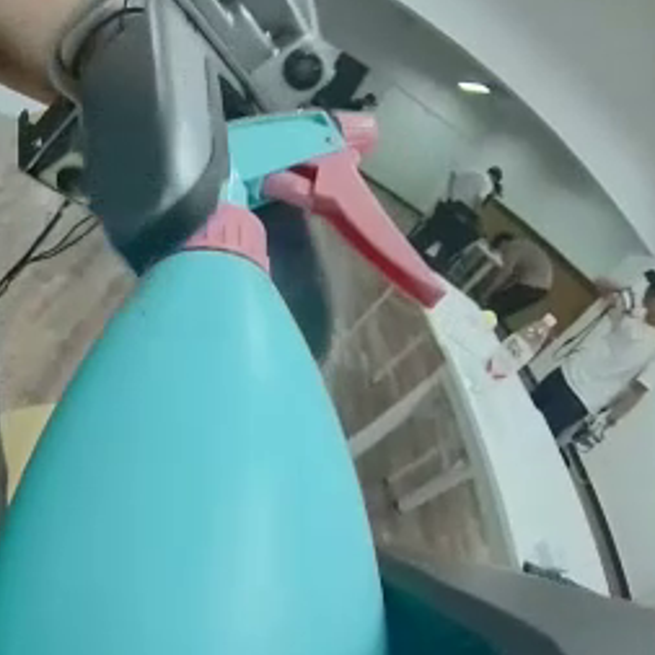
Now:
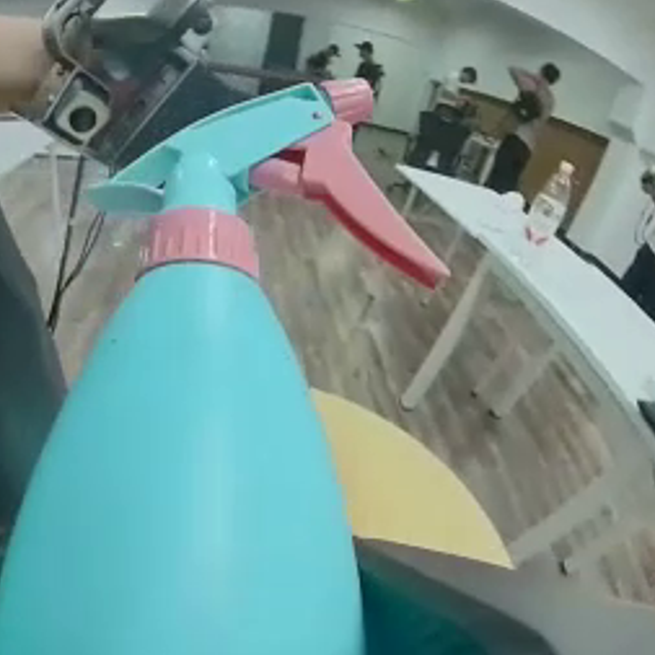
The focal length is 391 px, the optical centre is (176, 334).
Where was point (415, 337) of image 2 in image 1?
[354, 412]
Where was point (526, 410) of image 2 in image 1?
[429, 513]
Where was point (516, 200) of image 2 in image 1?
[491, 320]
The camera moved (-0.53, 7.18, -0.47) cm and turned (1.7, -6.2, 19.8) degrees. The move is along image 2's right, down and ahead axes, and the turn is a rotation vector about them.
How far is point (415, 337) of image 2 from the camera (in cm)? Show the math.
Same point in image 1: (354, 412)
Lens distortion: too large to triangulate
Depth: about 215.9 cm
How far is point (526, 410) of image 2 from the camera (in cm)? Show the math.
Same point in image 1: (429, 513)
Lens distortion: too large to triangulate
Depth: about 174.0 cm
